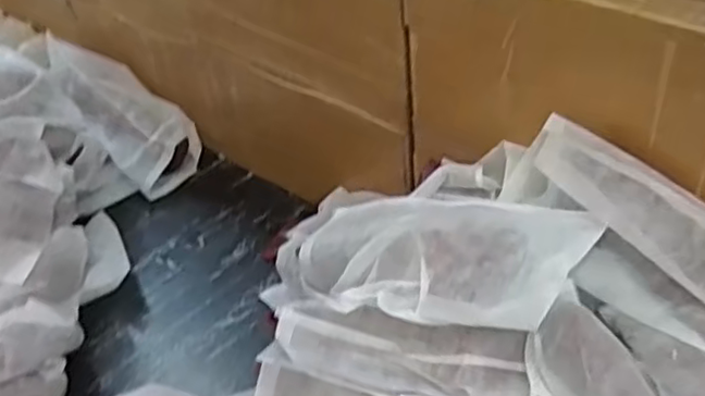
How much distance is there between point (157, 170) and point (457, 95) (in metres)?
0.54

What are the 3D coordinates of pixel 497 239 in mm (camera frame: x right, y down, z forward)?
(121, 35, 586)

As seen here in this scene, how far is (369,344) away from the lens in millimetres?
654

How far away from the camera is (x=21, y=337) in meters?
0.74

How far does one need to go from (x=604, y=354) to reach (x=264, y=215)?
58.0 cm

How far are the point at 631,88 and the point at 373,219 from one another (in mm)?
257

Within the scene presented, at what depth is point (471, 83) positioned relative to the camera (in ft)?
2.29

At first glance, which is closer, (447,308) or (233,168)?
(447,308)

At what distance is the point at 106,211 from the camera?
1044 millimetres

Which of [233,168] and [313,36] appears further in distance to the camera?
[233,168]

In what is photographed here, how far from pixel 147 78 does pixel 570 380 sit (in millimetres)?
873

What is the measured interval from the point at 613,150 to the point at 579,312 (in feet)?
0.46

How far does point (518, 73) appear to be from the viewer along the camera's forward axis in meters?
0.65

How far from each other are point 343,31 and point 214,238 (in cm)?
38.6

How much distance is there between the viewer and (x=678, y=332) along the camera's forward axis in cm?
56.2

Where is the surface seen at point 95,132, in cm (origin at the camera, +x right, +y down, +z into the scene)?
(-39.7, -10.2, 108.7)

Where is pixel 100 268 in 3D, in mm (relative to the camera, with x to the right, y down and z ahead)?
(-326, 91, 910)

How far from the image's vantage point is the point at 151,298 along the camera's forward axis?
93.1 centimetres

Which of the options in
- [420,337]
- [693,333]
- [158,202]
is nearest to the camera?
[693,333]

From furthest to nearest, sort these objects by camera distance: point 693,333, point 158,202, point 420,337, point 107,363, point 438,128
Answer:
point 158,202, point 107,363, point 438,128, point 420,337, point 693,333

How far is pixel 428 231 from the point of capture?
0.61 metres

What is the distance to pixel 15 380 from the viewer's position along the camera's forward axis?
0.76 m
